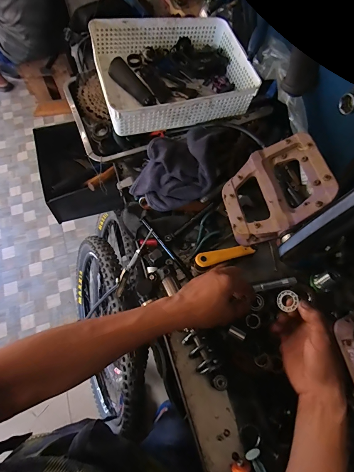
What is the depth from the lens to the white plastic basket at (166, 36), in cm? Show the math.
Opposite edges: (98, 78), (260, 78)
Physical size across the view ≈ 35.8 cm
Size in pixels = 260 − 98 = 162 px
Focal length ≈ 290 px
Depth = focal length × physical size ÷ size in pixels = 290 × 35.8 ÷ 162 = 64.1 cm
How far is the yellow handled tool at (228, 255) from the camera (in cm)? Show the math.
Opposite edges: (194, 262), (255, 250)
Physical size across the view ≈ 12.4 cm
Size in pixels = √((255 − 194)² + (262 − 250)²) = 62 px
Depth = focal length × physical size ÷ size in pixels = 290 × 12.4 ÷ 62 = 58.0 cm
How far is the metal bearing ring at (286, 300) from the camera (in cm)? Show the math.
Opposite edges: (288, 289), (288, 313)
Physical size across the view ≈ 3.4 cm
Size in pixels = 313 − 289 = 24 px
Depth = focal length × physical size ÷ size in pixels = 290 × 3.4 ÷ 24 = 41.1 cm
